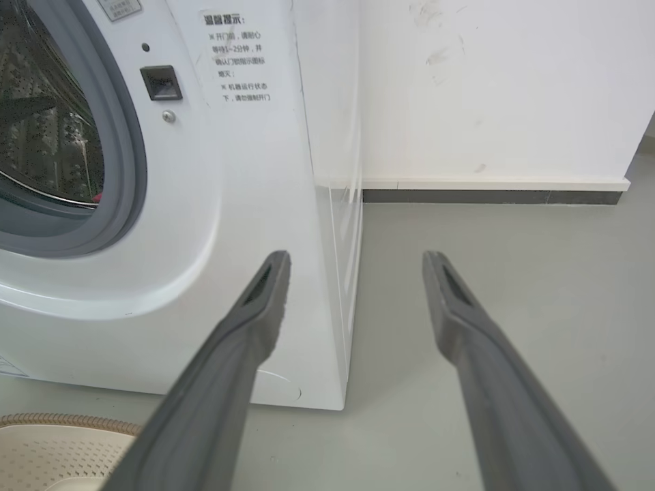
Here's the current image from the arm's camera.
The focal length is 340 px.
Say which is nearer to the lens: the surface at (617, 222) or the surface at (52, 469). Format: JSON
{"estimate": "surface at (52, 469)"}
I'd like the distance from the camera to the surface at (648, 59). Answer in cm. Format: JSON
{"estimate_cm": 60.5}
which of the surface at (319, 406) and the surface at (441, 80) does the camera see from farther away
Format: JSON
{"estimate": "surface at (441, 80)"}
